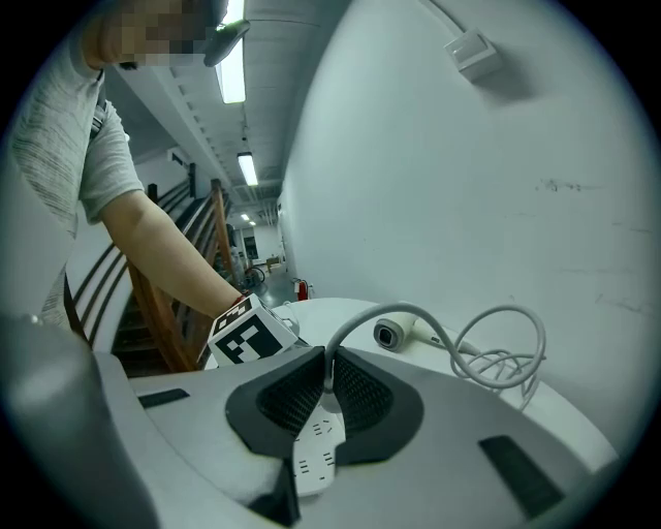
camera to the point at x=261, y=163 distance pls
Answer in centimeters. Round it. About 237 centimeters.
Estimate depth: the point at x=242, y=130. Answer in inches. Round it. About 57 inches.
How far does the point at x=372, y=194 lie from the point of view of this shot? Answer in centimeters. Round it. About 51 centimeters.
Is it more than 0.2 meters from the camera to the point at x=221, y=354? No.
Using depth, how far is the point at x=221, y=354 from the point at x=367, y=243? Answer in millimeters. About 570 millimeters.
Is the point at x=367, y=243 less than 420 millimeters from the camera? No.
